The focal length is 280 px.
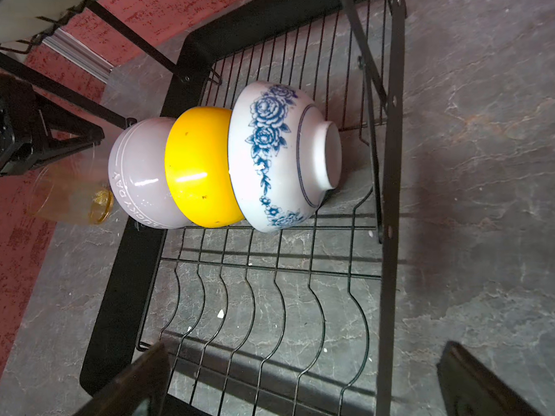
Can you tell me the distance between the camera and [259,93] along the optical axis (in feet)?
0.639

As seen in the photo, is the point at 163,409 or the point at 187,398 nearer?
the point at 163,409

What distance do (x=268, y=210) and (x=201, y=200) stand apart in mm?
69

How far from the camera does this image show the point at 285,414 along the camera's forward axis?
238mm

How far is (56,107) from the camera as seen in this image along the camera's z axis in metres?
0.329

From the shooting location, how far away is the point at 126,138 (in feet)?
0.911

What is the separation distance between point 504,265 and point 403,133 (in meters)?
0.128

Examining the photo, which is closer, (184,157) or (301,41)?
(184,157)

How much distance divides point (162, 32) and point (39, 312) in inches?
22.54

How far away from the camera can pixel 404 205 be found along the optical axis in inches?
9.03

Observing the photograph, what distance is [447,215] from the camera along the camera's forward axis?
0.685 feet

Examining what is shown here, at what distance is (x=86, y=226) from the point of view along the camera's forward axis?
545mm

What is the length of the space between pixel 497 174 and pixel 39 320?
716 mm

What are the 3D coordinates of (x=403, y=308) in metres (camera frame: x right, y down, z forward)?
(0.098, 0.072, 0.209)

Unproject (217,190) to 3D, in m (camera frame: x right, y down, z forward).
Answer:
(-0.048, -0.014, 0.234)

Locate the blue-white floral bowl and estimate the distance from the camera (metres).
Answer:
(272, 155), 0.183 metres

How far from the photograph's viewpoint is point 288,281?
0.271 meters

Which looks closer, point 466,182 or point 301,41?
point 466,182
